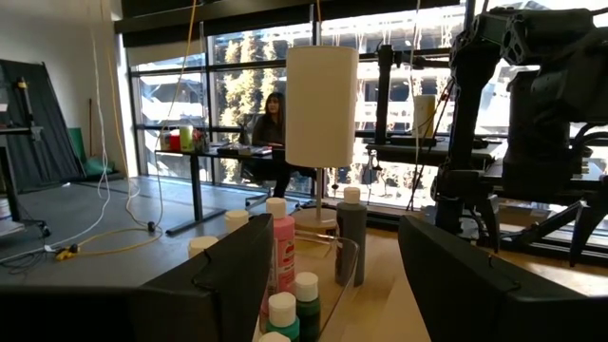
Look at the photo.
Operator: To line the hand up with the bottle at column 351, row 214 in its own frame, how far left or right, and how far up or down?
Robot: 6 centimetres right, 17 centimetres down
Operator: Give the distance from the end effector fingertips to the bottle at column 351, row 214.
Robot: ~38 centimetres
